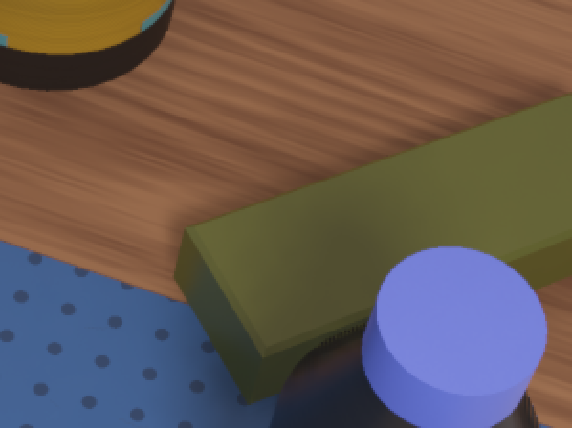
the block near column 395, row 209 distance from the spot at column 326, row 226 ... 1.8 centimeters
sensor-to-spot at column 546, row 209 distance ... 53.3 centimeters
larger camera distance the spot at column 423, row 256 or the spot at column 421, row 224 ... The spot at column 421, row 224
camera depth of the block near column 395, row 209 ... 52.5 centimeters
